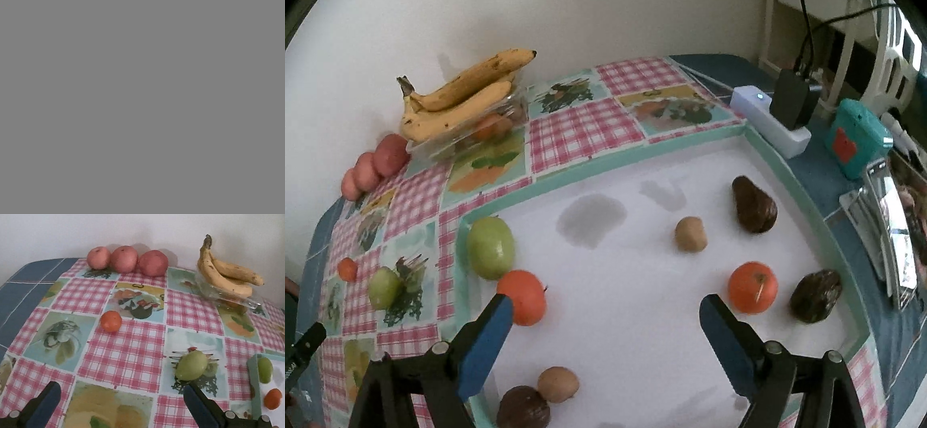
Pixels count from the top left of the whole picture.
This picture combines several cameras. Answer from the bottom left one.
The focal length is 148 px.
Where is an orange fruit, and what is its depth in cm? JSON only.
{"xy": [110, 321], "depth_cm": 23.8}
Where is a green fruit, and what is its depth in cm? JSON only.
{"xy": [192, 365], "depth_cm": 18.4}
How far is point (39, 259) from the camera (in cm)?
48.2
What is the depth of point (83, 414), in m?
0.179
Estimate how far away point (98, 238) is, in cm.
39.2
